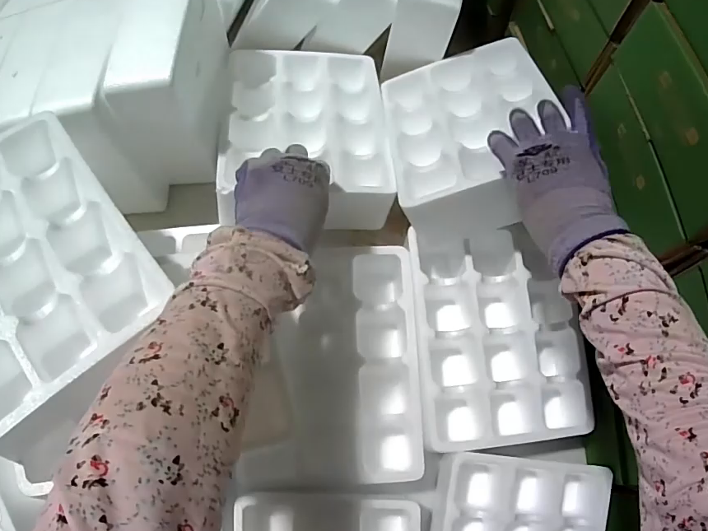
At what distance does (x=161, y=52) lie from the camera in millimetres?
412

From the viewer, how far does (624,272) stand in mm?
295

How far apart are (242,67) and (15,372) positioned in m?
0.438

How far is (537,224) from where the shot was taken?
36.6 cm

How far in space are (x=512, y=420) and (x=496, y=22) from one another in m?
0.539

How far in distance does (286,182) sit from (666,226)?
12.41 inches

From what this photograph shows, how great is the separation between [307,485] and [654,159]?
1.440 ft

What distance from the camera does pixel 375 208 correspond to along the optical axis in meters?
0.535

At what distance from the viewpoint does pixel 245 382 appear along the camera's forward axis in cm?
28.2

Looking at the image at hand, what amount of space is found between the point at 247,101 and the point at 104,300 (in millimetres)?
312

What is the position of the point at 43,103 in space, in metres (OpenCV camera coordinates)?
(-0.292, -0.164, 0.397)

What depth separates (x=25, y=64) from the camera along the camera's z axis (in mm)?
414

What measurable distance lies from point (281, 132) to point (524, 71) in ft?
0.927

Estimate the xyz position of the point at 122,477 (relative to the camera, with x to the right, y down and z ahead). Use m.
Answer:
(-0.106, 0.091, 0.196)

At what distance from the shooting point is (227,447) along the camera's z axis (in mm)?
250

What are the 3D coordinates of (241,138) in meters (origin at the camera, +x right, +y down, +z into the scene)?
(-0.127, -0.146, 0.553)

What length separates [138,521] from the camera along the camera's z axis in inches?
7.27

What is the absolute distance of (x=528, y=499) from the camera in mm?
502
